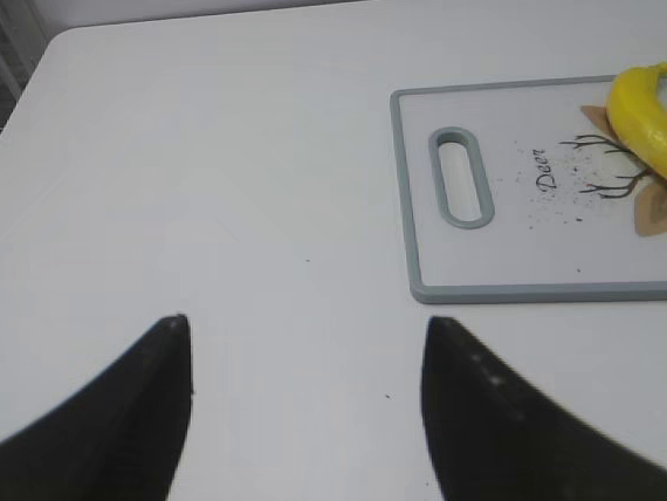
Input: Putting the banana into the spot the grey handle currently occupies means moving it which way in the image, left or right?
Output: Left
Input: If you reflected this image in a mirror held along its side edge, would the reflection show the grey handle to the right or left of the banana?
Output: Right
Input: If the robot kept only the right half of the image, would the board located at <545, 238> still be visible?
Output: Yes
